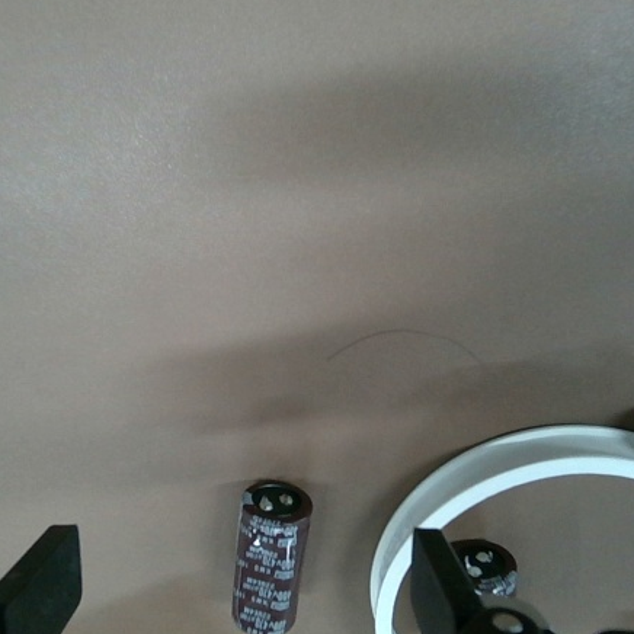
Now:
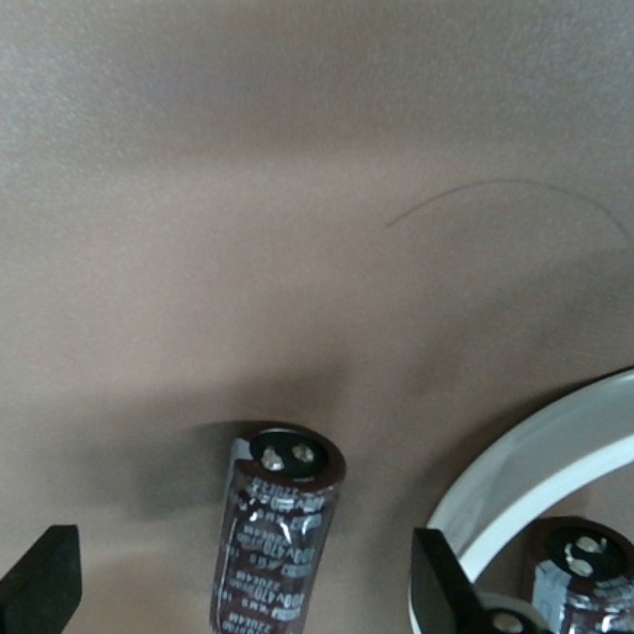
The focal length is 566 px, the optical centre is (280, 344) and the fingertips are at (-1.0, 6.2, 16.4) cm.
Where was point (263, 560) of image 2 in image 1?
[263, 569]
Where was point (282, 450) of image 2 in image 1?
[272, 497]
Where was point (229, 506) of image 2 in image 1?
[240, 535]
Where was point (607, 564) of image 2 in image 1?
[492, 569]
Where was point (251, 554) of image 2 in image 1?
[255, 565]
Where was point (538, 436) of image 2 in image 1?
[440, 480]
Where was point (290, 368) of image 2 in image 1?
[276, 446]
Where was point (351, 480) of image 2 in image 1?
[322, 517]
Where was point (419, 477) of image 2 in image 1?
[367, 514]
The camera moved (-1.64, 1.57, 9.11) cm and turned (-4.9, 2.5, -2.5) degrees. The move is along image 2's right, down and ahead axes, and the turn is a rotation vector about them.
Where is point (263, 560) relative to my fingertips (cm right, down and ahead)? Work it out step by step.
Match in image 1: (263, 569)
Lens distortion: small
Corrected for the turn = (263, 569) rotated by (4.9, -2.5, 2.5) degrees = (231, 514)
Shift in y = 514 - 560 = -46 px
Pixels from centre = 514 - 344 = 170 px
Depth = (focal length × move down - pixels from centre × move ahead) / shift = (566 × 1.57 - 170 × 9.11) / (-46) = (888.62 - 1548.7) / (-46) = -660.08 / (-46) = 14.3 cm
Right of the camera = (x - centre x) × depth / focal length = (263 - 280) × 14.3 / 566 = -0.4 cm
Down from the camera = (y - centre y) × depth / focal length = (560 - 344) × 14.3 / 566 = 5.5 cm
From the fingertips = (right, down, depth) - fingertips = (-0.4, 5.5, 14.3) - (-1.0, 6.2, 16.4) = (0.6, -0.7, -2.1) cm
Between the fingers? yes
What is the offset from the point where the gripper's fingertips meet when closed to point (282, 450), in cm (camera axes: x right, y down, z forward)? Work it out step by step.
Match in image 1: (272, 497)
Lens distortion: small
Corrected for the turn = (272, 497) rotated by (4.9, -2.5, 2.5) degrees = (242, 445)
Shift in x = 242 - 282 = -40 px
Pixels from centre = 242 - 280 = -38 px
Depth = (focal length × move right - pixels from centre × move ahead) / shift = (566 × (-1.64) - (-38) × 9.11) / (-40) = (-928.24 - (-346.18)) / (-40) = -582.06 / (-40) = 14.6 cm
Right of the camera = (x - centre x) × depth / focal length = (282 - 280) × 14.6 / 566 = 0.1 cm
Down from the camera = (y - centre y) × depth / focal length = (450 - 344) × 14.6 / 566 = 2.7 cm
From the fingertips = (right, down, depth) - fingertips = (0.1, 2.7, 14.6) - (-1.0, 6.2, 16.4) = (1.1, -3.5, -1.8) cm
Between the fingers? no
